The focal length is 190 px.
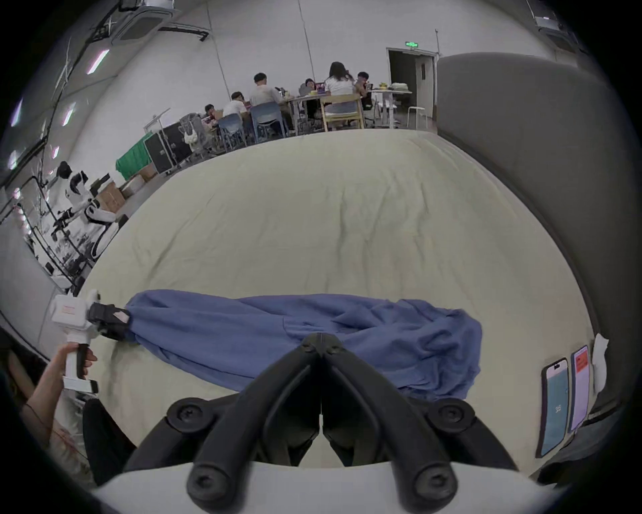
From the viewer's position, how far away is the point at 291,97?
2466 millimetres

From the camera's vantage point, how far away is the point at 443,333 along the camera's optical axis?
6.51 inches

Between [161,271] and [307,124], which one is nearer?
[161,271]

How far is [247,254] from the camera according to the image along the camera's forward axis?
36.6cm

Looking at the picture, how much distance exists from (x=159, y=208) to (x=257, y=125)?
2527 mm

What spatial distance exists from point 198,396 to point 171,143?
5829 mm

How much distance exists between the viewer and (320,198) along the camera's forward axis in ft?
1.51

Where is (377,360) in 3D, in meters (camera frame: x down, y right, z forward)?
(0.100, 0.055, 0.163)

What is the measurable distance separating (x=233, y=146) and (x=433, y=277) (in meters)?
4.43

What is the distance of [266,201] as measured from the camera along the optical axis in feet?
1.64

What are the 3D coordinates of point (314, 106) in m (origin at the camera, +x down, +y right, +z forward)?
(-3.238, -0.127, 3.272)

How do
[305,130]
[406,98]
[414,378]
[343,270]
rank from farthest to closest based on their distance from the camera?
[406,98], [305,130], [343,270], [414,378]

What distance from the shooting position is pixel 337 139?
2.776 ft

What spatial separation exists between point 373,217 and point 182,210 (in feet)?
2.23

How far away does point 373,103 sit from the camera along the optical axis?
317.0cm

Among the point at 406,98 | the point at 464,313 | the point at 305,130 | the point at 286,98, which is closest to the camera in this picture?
the point at 464,313

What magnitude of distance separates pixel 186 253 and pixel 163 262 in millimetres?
90

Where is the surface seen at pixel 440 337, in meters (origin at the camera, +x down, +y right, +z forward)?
(0.084, 0.126, 0.164)

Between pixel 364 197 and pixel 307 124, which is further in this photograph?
pixel 307 124

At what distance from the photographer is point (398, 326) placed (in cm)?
20.6

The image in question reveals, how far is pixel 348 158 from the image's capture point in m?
0.63

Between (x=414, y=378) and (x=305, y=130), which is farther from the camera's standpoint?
(x=305, y=130)

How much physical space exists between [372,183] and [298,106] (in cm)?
345.7
